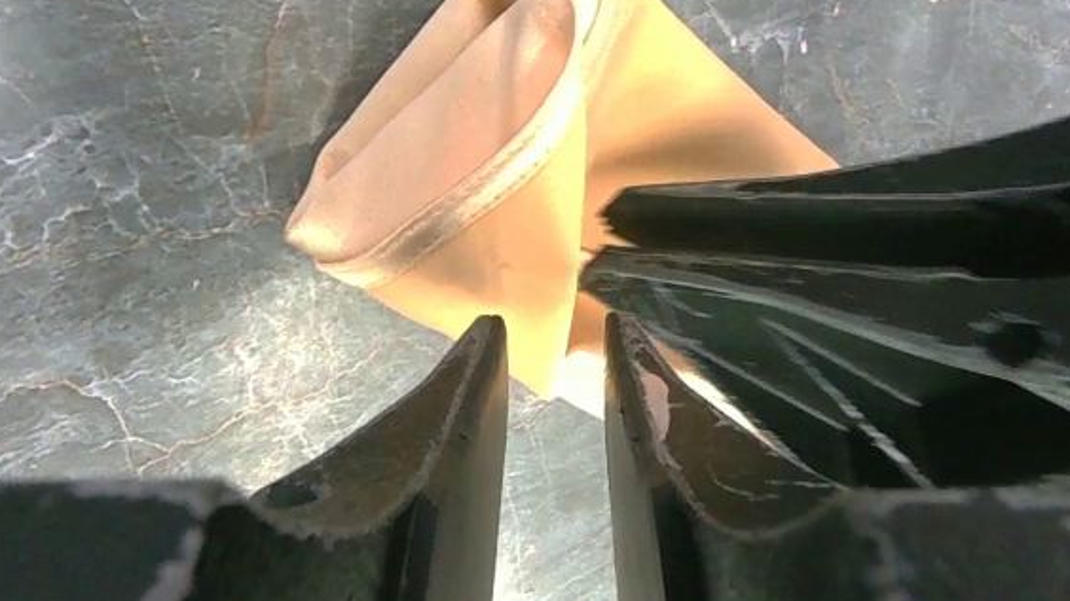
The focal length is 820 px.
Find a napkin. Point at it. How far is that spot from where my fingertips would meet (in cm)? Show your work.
Where the fingertips would meet: at (552, 334), depth ≈ 14.9 cm
Napkin: at (505, 154), depth ≈ 14.6 cm
Forward = object depth - fingertip depth = 14.6 - 14.9 = -0.3 cm
Right of the fingertips ≈ -0.8 cm
Down from the fingertips ≈ -3.2 cm
Straight-line distance = sqrt(forward^2 + right^2 + down^2) = sqrt((-0.3)^2 + (-0.8)^2 + (-3.2)^2) = 3.3 cm
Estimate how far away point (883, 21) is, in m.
0.244
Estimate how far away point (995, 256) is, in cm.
14.6
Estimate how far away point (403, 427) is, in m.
0.093
